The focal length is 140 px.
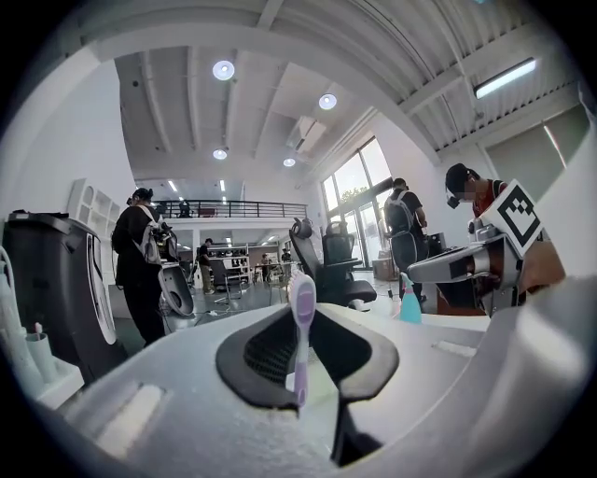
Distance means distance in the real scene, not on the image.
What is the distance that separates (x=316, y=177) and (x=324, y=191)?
802mm

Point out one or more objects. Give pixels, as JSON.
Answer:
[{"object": "toothbrush", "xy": [301, 293]}]

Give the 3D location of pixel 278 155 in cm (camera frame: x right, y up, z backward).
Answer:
(-99.9, 382.2, -602.4)

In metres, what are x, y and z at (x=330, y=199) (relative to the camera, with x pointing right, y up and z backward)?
(1.350, 1.647, -5.964)

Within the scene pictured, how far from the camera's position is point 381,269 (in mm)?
3250

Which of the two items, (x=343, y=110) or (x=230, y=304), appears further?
(x=343, y=110)

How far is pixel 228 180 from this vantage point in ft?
19.697

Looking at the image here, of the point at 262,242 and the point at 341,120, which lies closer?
the point at 341,120

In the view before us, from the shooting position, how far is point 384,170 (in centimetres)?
379.6

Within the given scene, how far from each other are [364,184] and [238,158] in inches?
218.74

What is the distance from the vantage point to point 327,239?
1.425m

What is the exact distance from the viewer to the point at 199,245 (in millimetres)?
4770

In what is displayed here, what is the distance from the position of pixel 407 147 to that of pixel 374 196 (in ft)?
5.909

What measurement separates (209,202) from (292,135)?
173.22 inches

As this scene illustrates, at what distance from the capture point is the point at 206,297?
311.2cm

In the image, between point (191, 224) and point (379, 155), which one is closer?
point (379, 155)

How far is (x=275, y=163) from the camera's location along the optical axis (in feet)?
21.326

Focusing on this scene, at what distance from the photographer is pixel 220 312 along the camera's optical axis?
2073 millimetres
